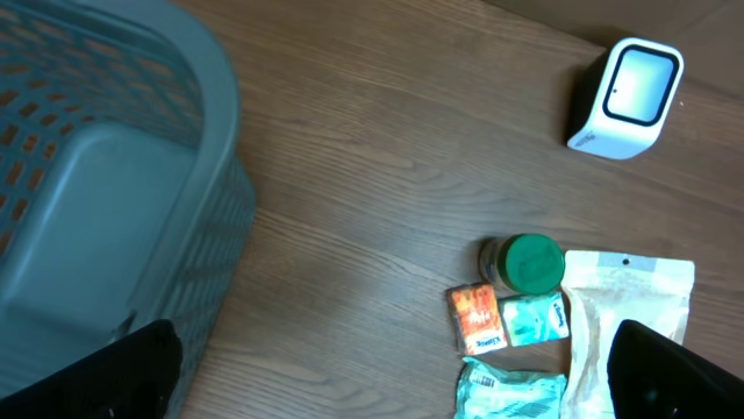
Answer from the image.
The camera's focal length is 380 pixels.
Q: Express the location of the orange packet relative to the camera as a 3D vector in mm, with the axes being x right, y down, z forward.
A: (117, 112, 439)
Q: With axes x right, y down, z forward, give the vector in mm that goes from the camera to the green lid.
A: (166, 55, 397)
